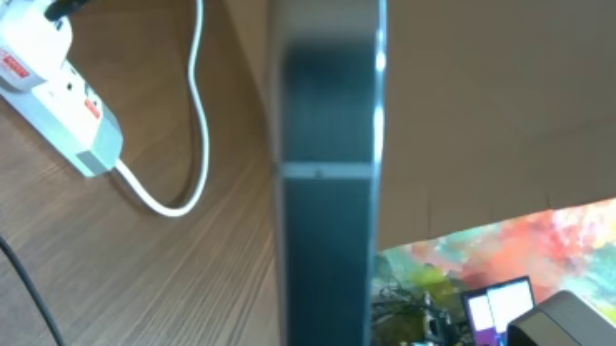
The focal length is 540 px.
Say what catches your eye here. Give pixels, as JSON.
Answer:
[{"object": "black cable", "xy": [25, 280]}, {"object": "white cord", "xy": [192, 84]}]

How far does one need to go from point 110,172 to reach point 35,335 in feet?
0.550

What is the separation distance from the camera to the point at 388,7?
0.842 meters

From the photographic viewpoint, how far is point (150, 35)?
634 millimetres

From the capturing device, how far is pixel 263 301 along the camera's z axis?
74.8cm

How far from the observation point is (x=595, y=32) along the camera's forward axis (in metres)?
0.814

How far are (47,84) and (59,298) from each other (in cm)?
16.1

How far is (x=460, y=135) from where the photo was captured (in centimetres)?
90.9

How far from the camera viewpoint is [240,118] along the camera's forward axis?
835 millimetres

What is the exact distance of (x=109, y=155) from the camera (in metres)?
0.464

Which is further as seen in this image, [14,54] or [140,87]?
[140,87]

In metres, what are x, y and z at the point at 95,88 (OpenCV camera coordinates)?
(-0.196, -0.078, 0.510)

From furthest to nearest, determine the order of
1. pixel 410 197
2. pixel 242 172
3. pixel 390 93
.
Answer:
pixel 410 197
pixel 390 93
pixel 242 172

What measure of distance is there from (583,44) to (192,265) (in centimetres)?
67.2

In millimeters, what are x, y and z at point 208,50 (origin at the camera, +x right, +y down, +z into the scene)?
(-140, -174, 781)

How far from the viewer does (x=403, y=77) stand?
2.908 ft

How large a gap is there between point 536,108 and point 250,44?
487 mm

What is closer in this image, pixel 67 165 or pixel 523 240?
pixel 67 165
